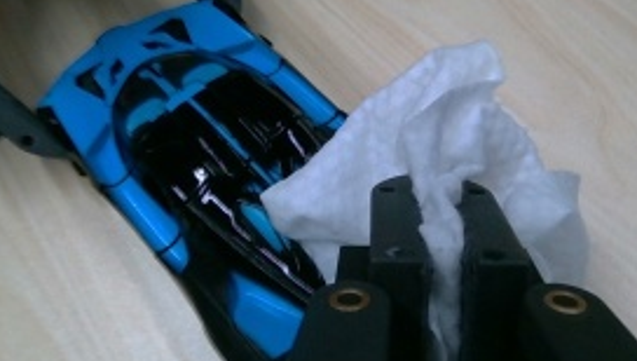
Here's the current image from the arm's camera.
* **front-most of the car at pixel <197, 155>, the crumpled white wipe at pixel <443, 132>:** crumpled white wipe
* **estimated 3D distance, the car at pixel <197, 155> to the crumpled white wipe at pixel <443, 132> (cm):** 6.9
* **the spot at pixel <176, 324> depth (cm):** 14.5
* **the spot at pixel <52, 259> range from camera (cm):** 16.1
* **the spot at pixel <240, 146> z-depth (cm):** 13.6
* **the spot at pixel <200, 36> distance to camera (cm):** 16.6
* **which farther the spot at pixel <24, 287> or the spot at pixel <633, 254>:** spot at pixel <24, 287>
